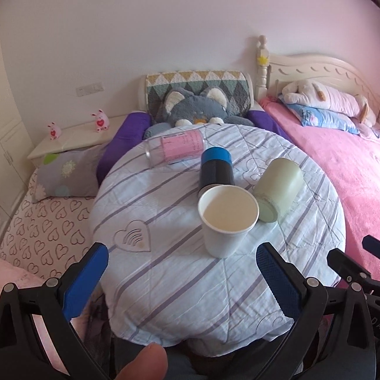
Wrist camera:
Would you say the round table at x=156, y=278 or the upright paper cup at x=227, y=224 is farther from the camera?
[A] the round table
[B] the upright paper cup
A
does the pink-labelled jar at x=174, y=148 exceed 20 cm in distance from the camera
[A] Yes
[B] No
A
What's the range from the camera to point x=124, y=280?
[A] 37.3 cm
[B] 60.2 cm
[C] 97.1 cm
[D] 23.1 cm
D
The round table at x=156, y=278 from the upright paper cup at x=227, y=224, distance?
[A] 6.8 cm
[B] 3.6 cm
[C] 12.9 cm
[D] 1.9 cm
C
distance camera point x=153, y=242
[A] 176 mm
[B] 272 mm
B
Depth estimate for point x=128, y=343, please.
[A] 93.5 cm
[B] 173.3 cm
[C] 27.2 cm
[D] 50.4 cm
C
